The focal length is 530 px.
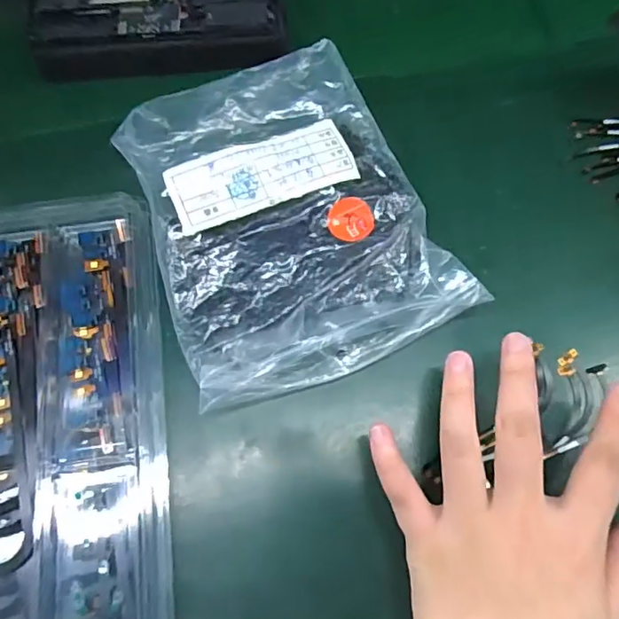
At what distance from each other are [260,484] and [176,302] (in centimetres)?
9.8

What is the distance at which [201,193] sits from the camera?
272mm

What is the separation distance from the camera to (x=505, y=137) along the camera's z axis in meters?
0.306

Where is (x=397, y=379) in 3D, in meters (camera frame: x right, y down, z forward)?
(0.045, 0.035, 0.270)

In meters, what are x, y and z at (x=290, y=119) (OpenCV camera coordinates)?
(-0.010, -0.104, 0.293)

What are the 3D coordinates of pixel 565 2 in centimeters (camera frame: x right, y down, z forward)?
(16.9, -20.3, 35.2)

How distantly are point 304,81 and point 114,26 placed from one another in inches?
4.73

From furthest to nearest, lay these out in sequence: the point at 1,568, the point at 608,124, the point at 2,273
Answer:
1. the point at 608,124
2. the point at 2,273
3. the point at 1,568

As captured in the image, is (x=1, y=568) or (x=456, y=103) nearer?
(x=1, y=568)

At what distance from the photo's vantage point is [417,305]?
26.3 cm

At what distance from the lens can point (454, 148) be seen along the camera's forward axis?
30.2 cm

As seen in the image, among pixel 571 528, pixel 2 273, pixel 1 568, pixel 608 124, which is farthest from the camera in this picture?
pixel 608 124

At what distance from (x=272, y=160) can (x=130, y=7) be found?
14.2 cm

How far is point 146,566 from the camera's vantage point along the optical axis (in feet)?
0.766

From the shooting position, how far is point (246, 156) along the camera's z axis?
277 mm

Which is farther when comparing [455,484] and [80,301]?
[80,301]

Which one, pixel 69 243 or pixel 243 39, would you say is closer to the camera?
pixel 69 243

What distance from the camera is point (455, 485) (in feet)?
0.723

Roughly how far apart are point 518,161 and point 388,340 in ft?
0.439

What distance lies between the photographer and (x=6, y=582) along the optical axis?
9.04 inches

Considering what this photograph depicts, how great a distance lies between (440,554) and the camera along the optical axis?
8.29 inches

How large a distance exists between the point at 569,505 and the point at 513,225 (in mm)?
148

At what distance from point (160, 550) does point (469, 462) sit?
5.56 inches
